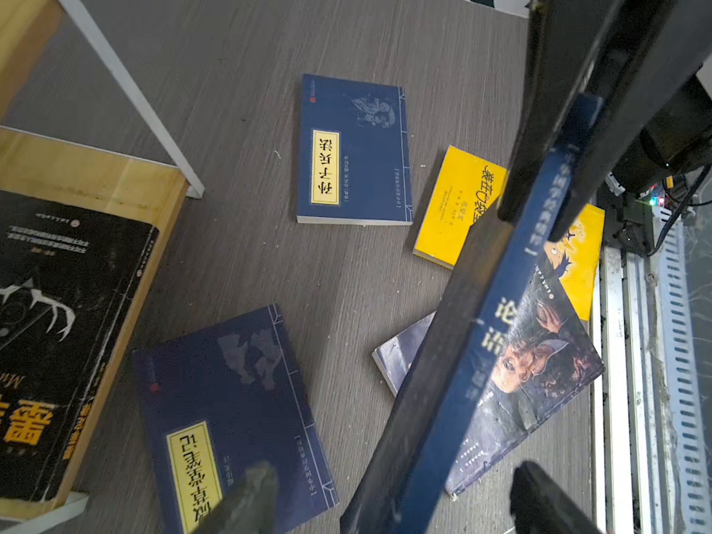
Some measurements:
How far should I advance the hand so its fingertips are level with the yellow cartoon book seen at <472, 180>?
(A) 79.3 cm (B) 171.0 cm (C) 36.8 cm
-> (C) 36.8 cm
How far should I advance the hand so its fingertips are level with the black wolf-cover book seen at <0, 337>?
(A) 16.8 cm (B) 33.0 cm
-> (A) 16.8 cm
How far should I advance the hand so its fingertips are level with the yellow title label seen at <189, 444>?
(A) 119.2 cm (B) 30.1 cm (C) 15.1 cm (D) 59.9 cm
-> (C) 15.1 cm
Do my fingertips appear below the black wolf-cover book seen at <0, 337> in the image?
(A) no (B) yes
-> (B) yes
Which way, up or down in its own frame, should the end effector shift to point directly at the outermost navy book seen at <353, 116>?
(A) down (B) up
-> (B) up
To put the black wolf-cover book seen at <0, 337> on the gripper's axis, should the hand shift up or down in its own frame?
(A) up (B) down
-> (B) down
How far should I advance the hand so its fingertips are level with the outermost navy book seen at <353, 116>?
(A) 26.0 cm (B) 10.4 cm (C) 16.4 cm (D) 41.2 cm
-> (D) 41.2 cm
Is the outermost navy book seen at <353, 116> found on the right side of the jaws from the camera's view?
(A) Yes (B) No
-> (B) No
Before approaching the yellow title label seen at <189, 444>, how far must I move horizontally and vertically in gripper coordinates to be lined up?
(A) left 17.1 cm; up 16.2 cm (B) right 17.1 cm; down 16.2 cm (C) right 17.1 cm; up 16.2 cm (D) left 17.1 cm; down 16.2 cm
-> (D) left 17.1 cm; down 16.2 cm
